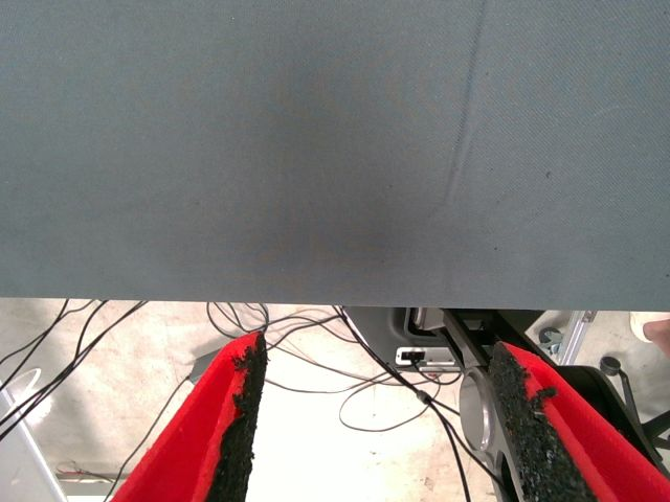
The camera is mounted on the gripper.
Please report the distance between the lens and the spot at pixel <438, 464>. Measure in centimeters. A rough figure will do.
178 cm.

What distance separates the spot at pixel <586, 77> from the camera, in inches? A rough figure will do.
7 in.

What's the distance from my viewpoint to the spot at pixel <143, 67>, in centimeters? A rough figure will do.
17 cm.

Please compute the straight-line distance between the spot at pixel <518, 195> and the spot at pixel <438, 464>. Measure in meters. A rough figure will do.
1.87 m.

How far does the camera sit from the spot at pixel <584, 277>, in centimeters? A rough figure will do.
23 cm.

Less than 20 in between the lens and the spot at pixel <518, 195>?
Yep.

